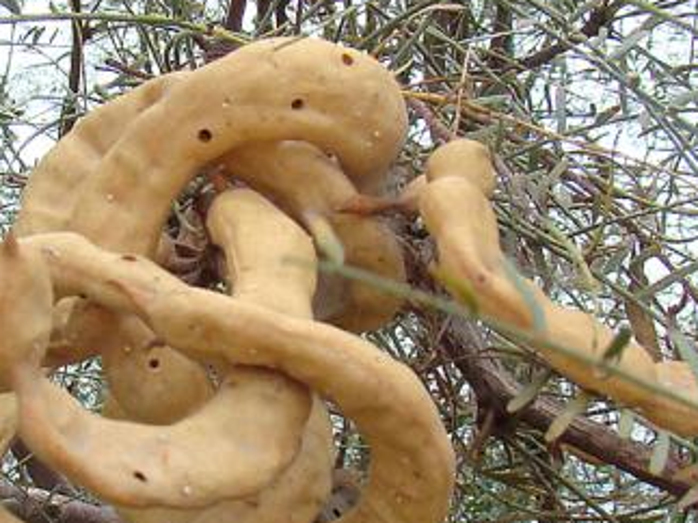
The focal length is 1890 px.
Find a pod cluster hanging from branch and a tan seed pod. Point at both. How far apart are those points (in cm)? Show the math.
Pod cluster hanging from branch: at (221, 355), depth ≈ 26.8 cm
Tan seed pod: at (217, 424), depth ≈ 26.3 cm
Gap in the image plane ≈ 0.9 cm
Depth gap = 26.8 - 26.3 = 0.5 cm
Distance = √(gap in the image plane² + depth gap²) = √(0.9² + 0.5²) = 1.0 cm
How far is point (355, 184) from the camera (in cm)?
31.2
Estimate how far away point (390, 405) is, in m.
0.268
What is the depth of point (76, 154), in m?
0.308
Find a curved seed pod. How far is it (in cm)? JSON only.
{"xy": [329, 370], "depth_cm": 26.3}
